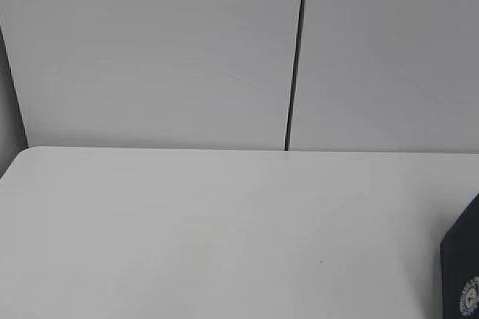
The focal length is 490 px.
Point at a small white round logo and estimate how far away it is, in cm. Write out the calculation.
Pixel: (471, 294)
Endpoints: (465, 316), (478, 276)
Apparent span = sqrt((478 - 465)**2 + (316 - 276)**2) = 42 px
Physical span ~ 3.7 cm
Depth = focal length * physical span / apparent span = 490 * 3.7 / 42 = 43.2 cm
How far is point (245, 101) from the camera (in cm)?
74.1
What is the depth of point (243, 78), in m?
0.716
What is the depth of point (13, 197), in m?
0.693
